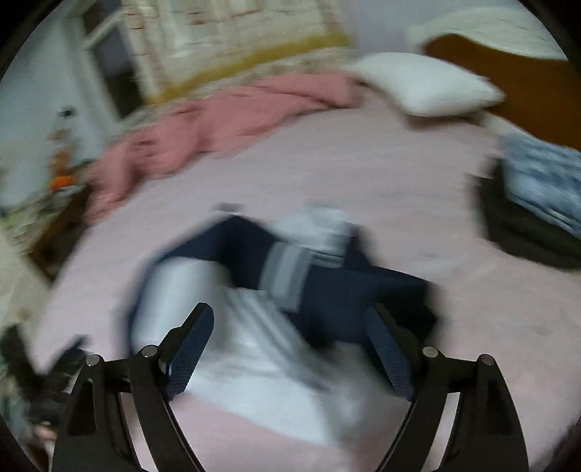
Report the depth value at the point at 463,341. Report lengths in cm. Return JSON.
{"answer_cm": 18.0}
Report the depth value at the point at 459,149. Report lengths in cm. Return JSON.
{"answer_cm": 44.2}
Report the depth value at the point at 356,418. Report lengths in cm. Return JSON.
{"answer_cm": 16.3}
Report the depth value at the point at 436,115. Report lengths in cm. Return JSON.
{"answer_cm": 50.3}
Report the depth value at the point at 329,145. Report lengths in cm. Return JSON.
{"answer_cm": 63.2}
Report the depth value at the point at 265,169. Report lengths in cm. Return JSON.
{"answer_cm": 62.8}
